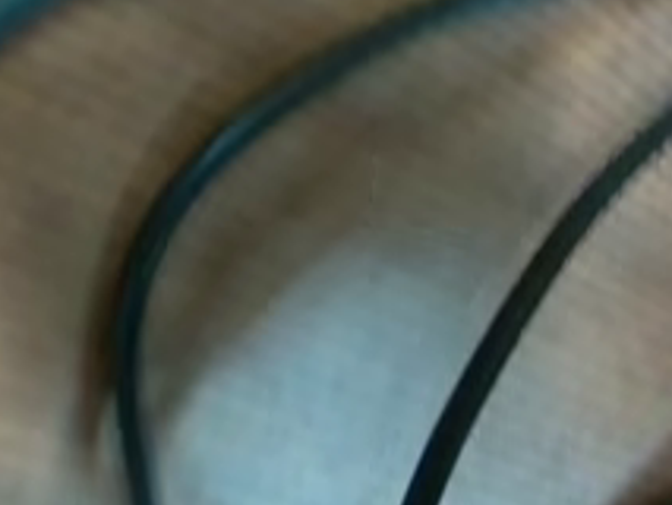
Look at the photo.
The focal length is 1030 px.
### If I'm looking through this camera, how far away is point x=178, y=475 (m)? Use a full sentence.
Relative to the camera, point x=178, y=475 sits at a depth of 0.119 m.

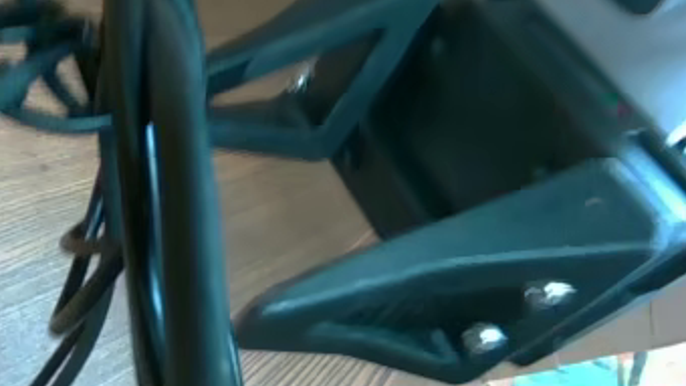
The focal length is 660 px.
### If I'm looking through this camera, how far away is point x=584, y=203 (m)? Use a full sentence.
Relative to the camera, point x=584, y=203 sits at a depth of 0.134 m.

